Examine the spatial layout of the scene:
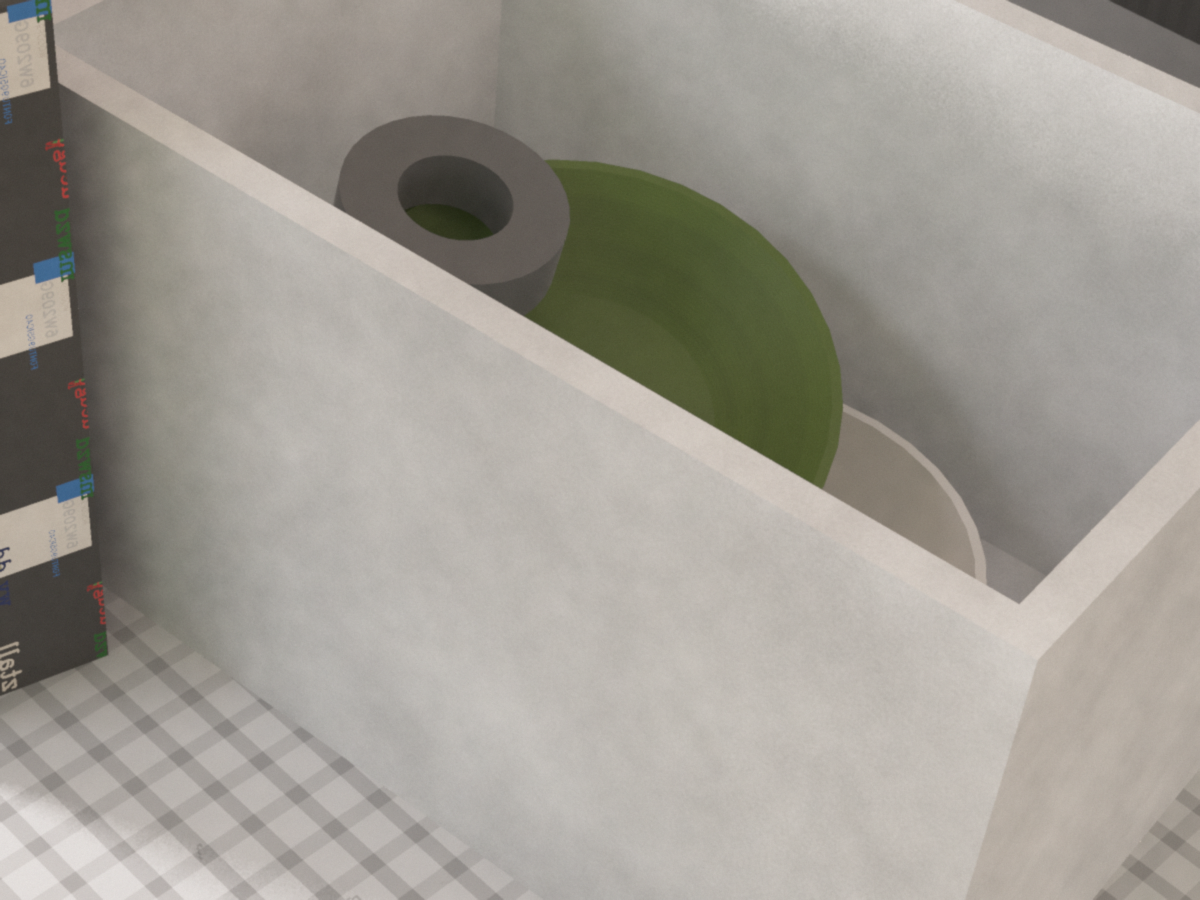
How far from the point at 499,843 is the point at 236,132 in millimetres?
209

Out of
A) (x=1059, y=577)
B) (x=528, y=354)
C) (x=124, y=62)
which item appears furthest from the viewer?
(x=124, y=62)

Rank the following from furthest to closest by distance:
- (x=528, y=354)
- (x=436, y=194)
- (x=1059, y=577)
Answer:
(x=436, y=194) → (x=528, y=354) → (x=1059, y=577)

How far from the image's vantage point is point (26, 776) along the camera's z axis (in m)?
0.617

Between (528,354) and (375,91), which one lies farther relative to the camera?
(375,91)

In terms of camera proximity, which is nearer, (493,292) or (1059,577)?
(1059,577)

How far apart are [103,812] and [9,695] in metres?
0.049

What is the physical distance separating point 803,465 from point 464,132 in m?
0.132

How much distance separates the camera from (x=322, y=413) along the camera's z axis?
55.4cm

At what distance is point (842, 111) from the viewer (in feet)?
2.164

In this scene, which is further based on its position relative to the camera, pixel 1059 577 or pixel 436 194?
pixel 436 194

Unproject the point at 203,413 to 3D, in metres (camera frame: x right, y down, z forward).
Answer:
(-0.099, -0.009, 0.588)

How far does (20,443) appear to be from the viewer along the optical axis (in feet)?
1.912

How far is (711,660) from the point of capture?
0.506 m

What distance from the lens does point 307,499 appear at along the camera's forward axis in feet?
1.894

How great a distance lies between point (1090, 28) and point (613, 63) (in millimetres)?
304

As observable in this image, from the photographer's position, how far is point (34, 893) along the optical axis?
0.589 meters

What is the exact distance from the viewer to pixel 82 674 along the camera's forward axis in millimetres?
644

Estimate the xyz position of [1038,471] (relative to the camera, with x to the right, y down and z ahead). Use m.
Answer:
(0.127, 0.006, 0.680)

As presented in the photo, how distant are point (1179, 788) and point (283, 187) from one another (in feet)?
0.971

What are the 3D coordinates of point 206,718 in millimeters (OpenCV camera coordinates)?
(-106, 73, 636)

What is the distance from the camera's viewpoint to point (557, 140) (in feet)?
2.430

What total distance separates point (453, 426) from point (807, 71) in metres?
0.193
